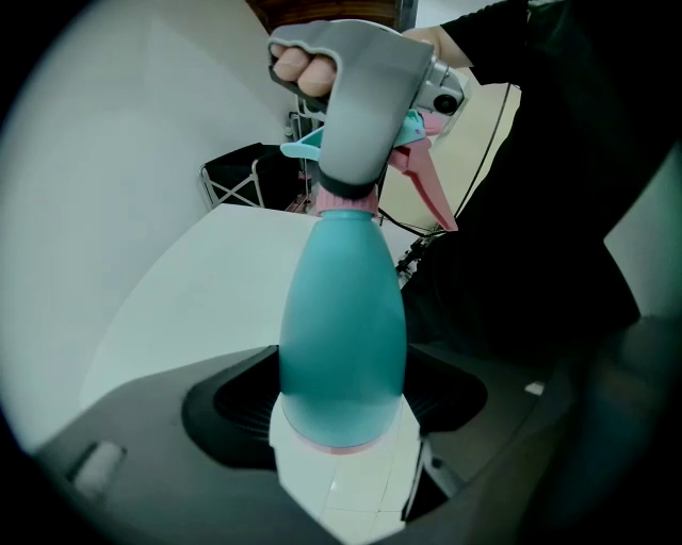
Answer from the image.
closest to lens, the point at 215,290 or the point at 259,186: the point at 215,290
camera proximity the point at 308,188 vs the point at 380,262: the point at 380,262
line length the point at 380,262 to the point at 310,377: 0.059 m
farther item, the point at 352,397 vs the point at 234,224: the point at 234,224
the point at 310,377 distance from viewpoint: 0.063 m
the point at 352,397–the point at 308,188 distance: 1.820 m
